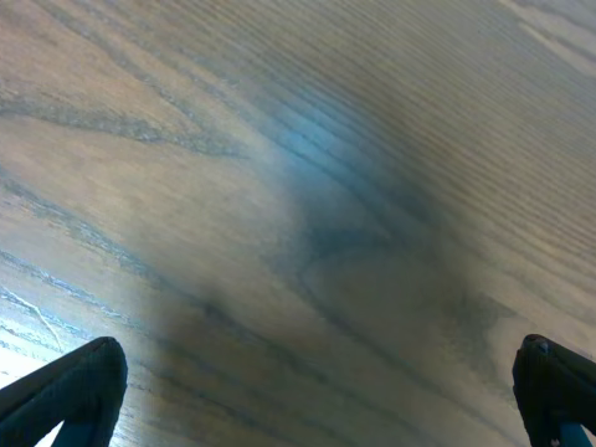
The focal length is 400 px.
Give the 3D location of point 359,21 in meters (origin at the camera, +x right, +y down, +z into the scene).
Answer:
(0.033, -0.109, 0.214)

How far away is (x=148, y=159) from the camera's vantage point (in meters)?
0.167

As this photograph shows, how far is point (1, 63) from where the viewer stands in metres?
0.158

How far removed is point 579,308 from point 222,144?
210mm

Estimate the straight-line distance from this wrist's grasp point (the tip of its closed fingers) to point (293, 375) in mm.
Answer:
75

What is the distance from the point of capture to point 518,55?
0.246 m

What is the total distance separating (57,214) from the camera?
0.153 m

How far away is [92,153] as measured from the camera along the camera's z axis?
0.161 metres

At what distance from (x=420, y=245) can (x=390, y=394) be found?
70mm

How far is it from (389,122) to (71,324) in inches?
6.56

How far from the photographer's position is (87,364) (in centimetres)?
8.5

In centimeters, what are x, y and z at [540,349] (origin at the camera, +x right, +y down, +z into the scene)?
(5.2, 2.7, 8.3)

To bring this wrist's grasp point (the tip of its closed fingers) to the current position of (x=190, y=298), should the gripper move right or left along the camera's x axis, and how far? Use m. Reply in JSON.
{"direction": "left", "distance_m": 0.046}

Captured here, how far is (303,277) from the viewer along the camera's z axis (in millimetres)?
175

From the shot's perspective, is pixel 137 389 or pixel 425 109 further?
pixel 425 109

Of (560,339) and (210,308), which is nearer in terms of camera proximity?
(210,308)

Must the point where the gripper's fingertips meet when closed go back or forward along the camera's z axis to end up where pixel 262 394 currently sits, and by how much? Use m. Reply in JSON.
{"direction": "forward", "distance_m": 0.065}

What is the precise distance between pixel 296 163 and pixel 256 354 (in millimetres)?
85

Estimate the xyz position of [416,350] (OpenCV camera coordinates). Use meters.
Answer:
(0.055, 0.058, 0.183)

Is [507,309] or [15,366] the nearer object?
[15,366]

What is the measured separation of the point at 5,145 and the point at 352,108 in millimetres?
147

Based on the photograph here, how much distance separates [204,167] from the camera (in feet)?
0.567

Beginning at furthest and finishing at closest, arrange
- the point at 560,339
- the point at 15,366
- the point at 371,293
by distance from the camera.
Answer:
1. the point at 560,339
2. the point at 371,293
3. the point at 15,366

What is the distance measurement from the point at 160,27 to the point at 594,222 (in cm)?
26.1

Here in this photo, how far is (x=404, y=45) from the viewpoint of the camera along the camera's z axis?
22.0 centimetres

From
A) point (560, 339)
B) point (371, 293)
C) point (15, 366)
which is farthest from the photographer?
point (560, 339)

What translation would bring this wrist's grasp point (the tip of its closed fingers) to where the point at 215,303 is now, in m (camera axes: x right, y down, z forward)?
(-0.037, -0.003, 0.067)
